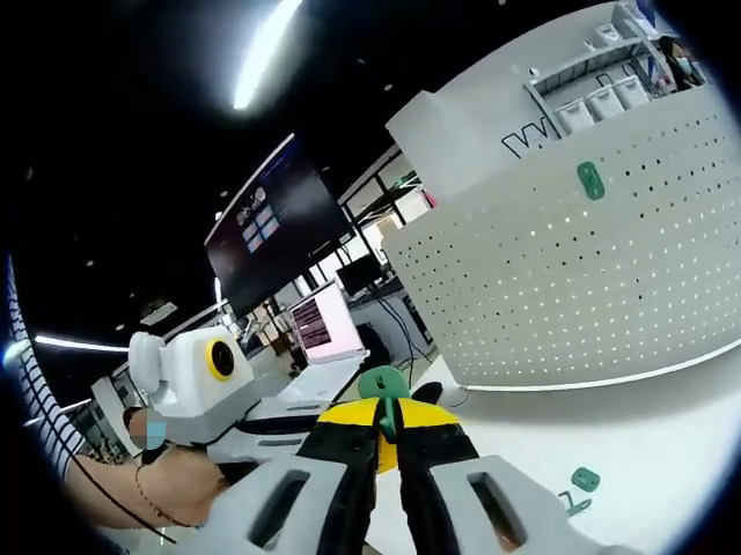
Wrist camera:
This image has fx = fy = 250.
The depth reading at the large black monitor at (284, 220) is 62 cm.
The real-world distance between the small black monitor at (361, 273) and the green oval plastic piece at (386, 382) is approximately 300 cm.
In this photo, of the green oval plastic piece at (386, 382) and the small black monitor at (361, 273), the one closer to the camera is the green oval plastic piece.
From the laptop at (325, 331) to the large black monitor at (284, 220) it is 38 cm.
